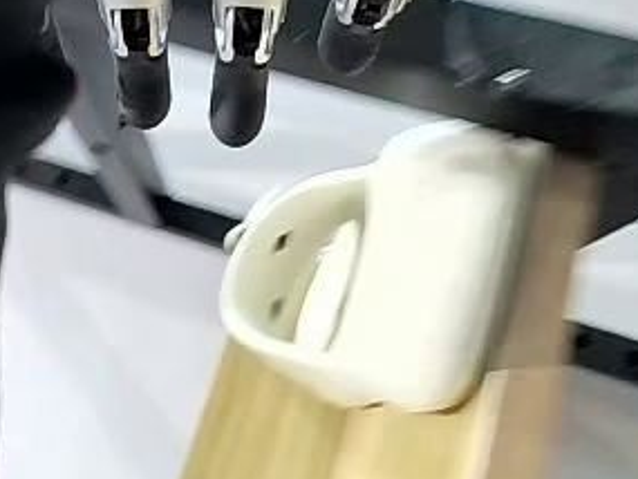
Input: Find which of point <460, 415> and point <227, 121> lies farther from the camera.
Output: Point <460, 415> sits farther back.
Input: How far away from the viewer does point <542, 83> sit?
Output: Depth: 21.5 cm.
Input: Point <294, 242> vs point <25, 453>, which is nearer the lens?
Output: Point <294, 242> is in front.
